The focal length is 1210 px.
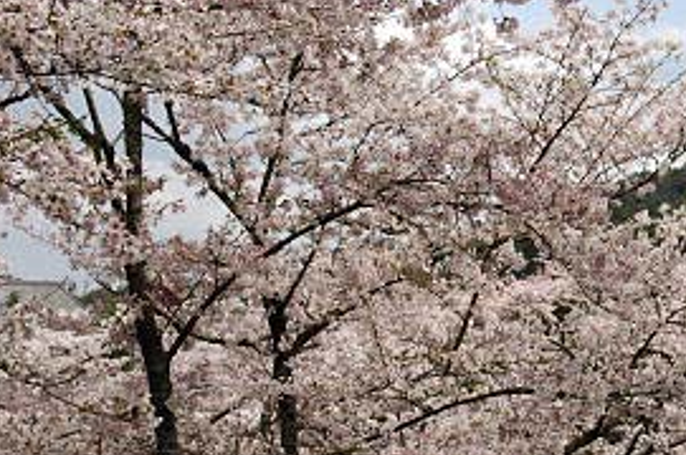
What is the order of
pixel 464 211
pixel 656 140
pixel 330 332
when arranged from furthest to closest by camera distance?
pixel 656 140 → pixel 330 332 → pixel 464 211

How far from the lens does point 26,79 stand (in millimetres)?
4455

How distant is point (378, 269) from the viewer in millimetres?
6988

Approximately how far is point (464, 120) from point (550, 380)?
146 centimetres

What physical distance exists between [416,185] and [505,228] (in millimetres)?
455

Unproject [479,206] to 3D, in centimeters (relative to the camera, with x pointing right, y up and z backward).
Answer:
(62, 10, -545)

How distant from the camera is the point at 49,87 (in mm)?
4591

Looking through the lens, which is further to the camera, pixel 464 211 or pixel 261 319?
pixel 261 319

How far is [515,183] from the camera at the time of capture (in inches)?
213

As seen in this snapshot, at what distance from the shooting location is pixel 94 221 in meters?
5.23

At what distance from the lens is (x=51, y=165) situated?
478cm

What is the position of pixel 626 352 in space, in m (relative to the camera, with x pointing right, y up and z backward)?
(1.66, -0.74, -6.96)

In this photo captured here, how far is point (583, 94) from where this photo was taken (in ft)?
27.8

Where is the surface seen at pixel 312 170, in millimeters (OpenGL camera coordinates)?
(-152, 302, -6564)

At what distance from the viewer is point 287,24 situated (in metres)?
4.82

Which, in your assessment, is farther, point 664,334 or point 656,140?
point 656,140

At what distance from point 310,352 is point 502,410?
1.34 m

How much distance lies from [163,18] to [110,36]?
0.30 m

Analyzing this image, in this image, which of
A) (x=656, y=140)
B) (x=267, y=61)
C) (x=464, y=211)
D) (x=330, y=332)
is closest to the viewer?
(x=464, y=211)

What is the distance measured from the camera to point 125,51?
4.32 metres

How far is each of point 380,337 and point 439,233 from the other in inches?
78.5

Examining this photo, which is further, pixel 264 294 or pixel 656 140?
pixel 656 140

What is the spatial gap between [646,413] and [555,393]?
666mm
